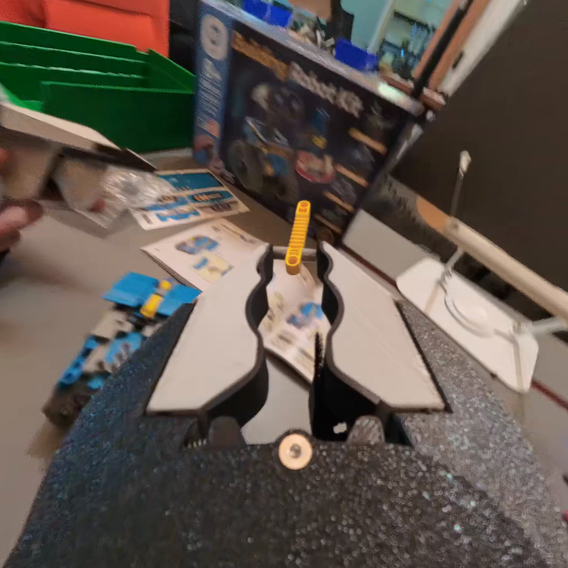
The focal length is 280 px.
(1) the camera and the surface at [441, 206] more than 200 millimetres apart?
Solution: Yes
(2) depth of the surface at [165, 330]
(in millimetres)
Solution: Its depth is about 86 millimetres.
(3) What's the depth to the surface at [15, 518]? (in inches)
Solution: About 6.9 inches from the camera.
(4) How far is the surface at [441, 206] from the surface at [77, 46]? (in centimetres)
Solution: 64.6 centimetres or so.
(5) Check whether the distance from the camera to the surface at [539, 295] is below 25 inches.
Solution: Yes
